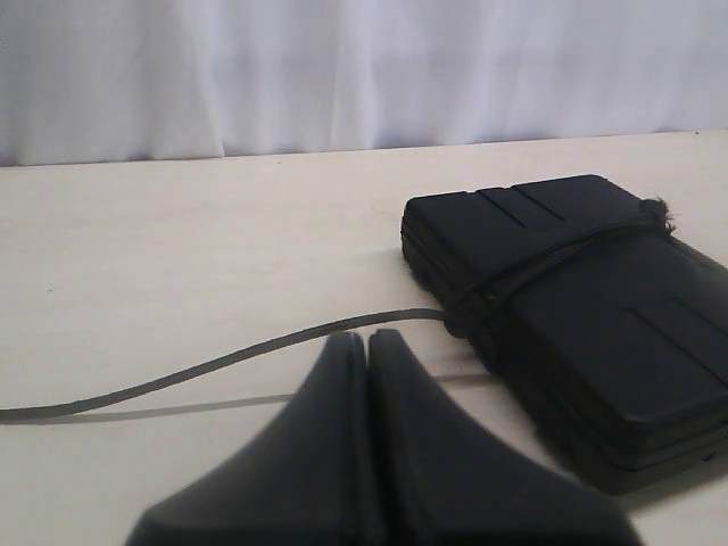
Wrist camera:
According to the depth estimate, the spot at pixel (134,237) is 52 cm from the camera.
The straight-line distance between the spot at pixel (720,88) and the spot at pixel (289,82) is 66 cm.
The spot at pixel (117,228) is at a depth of 53 cm.
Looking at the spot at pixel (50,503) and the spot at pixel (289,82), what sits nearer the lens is the spot at pixel (50,503).
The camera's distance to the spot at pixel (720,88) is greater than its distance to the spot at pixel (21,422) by 52 cm.
